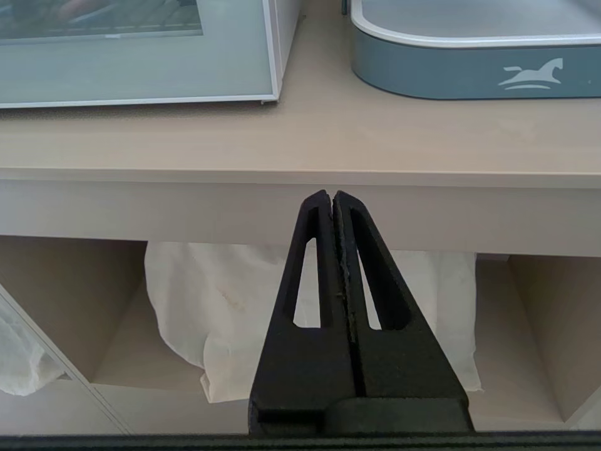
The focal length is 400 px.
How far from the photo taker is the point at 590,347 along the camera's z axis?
0.596 meters

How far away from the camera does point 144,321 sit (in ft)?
2.707

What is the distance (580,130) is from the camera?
0.367 m

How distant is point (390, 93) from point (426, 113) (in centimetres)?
5.3

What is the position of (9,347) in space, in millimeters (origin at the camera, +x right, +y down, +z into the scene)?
(-538, 226, 747)

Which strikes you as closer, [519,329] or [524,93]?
[524,93]

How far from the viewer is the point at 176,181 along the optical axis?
366 mm

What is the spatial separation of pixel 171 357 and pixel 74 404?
257mm

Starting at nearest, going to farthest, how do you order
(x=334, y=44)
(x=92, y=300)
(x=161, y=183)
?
(x=161, y=183) → (x=334, y=44) → (x=92, y=300)

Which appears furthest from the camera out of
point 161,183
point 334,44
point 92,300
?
point 92,300

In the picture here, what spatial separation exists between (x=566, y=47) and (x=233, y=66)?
0.309 m

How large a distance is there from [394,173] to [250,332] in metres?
0.436

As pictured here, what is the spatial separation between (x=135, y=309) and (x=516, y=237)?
73.3 cm

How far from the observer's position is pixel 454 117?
394 millimetres

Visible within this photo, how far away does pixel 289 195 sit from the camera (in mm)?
362

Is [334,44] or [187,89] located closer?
[187,89]

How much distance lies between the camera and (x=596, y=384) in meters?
0.583

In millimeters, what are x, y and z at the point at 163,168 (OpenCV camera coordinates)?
(-120, -50, 359)

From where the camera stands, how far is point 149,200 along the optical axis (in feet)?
1.271

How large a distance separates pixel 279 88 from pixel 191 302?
399mm

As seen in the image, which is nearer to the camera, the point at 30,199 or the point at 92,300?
the point at 30,199

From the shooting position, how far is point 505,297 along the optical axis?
0.812 m

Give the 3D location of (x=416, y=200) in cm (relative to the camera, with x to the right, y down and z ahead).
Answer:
(10.0, -2.2, 35.4)
